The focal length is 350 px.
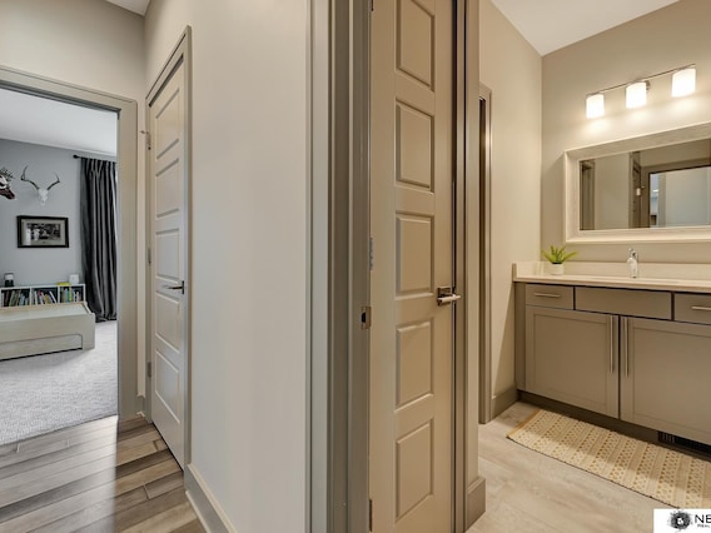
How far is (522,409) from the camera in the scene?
2569 millimetres

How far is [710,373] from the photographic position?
1.93 metres

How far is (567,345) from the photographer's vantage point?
2.42 m

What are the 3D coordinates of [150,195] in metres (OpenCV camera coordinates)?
(-1.36, -0.47, 2.29)

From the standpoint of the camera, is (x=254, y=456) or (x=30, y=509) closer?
(x=254, y=456)

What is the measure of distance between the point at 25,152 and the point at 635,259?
24.1 ft

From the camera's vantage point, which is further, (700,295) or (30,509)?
(700,295)

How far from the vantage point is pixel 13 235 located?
4882 millimetres

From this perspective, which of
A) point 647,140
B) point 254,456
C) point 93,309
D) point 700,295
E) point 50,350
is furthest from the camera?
point 93,309

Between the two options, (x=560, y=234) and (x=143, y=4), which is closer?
(x=143, y=4)

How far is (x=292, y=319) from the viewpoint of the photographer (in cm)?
95

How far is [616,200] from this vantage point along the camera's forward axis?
2675 mm

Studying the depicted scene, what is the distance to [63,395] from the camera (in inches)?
105

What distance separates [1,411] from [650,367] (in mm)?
4234

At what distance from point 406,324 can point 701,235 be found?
7.76ft

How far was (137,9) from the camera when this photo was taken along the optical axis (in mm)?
2314

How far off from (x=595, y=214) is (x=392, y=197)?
2.40 metres

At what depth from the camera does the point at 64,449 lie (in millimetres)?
1946

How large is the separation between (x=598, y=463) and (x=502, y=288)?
1.13 meters

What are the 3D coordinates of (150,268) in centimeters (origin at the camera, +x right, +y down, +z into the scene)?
(-137, 1, 231)

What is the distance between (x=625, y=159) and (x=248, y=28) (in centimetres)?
275

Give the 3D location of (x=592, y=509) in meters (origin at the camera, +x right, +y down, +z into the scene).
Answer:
(1.04, 1.07, 1.57)

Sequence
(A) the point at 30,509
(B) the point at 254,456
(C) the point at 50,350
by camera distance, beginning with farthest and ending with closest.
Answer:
(C) the point at 50,350, (A) the point at 30,509, (B) the point at 254,456
